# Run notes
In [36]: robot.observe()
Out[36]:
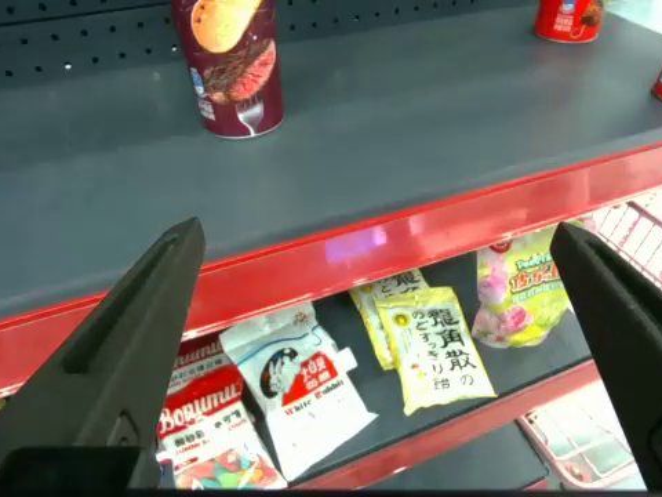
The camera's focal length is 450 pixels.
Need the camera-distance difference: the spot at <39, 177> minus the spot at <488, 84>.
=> -74 mm
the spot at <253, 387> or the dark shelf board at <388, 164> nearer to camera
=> the dark shelf board at <388, 164>
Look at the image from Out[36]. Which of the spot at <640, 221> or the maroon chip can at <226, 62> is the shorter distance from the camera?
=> the maroon chip can at <226, 62>
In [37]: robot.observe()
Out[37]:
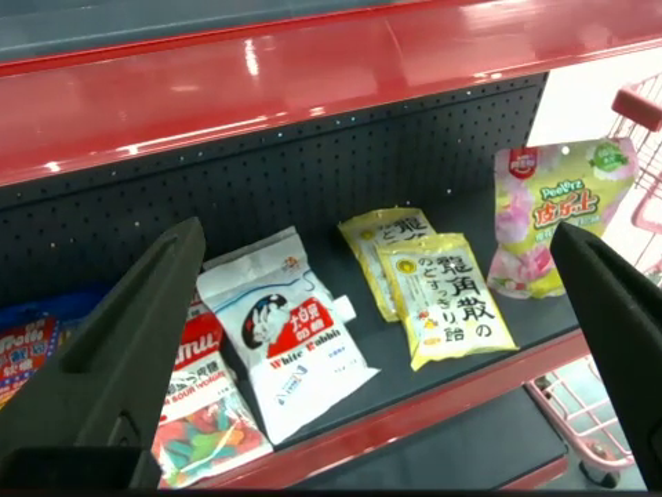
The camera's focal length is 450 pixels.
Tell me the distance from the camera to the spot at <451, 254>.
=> 618 mm
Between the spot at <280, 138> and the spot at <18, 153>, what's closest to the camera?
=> the spot at <18, 153>
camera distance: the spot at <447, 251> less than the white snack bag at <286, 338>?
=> no
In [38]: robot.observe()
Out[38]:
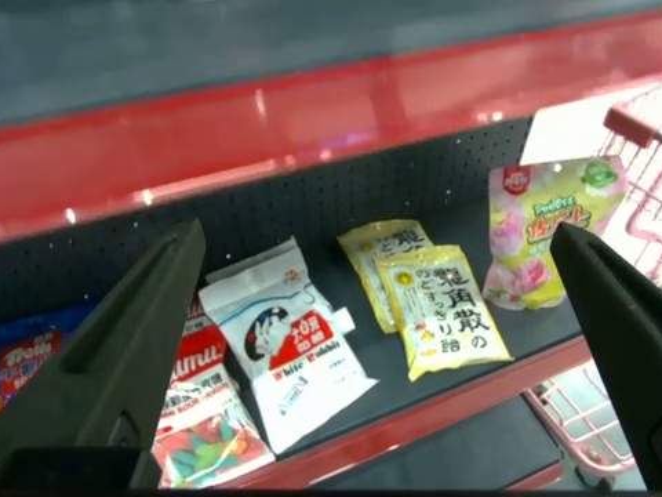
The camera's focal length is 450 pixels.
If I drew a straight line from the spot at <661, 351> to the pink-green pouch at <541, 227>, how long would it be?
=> 498 mm
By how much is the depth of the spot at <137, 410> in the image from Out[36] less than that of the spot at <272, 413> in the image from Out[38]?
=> 415 mm
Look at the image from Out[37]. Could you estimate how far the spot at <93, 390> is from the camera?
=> 77 mm
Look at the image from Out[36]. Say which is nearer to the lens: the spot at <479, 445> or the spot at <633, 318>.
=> the spot at <633, 318>
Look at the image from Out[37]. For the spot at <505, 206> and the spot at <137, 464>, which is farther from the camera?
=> the spot at <505, 206>
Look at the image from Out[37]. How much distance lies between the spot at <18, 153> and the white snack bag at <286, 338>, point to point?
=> 376 mm
